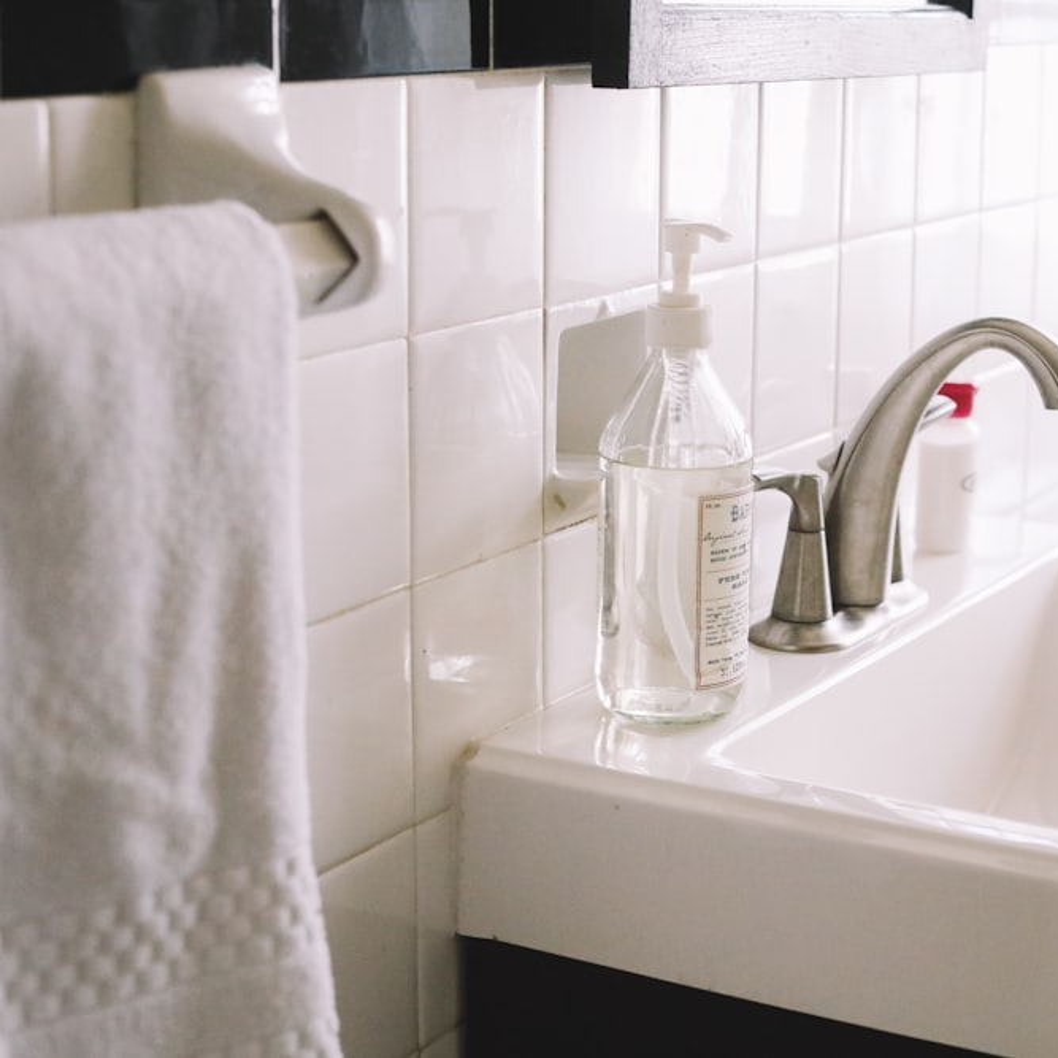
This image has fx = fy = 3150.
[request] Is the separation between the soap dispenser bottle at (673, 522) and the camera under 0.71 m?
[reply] No
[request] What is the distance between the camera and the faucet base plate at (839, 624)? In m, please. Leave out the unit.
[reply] 1.52
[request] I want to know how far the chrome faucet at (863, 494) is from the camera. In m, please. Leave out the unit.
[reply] 1.53
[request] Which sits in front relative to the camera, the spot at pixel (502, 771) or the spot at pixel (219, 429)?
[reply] spot at pixel (219, 429)
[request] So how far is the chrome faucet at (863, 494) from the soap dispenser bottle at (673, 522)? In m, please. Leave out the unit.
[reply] 0.19
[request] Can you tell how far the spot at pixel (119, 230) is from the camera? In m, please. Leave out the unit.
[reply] 1.03
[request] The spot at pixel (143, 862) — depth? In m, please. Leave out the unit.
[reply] 1.05
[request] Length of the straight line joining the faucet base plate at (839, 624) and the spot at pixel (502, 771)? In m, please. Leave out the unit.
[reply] 0.23
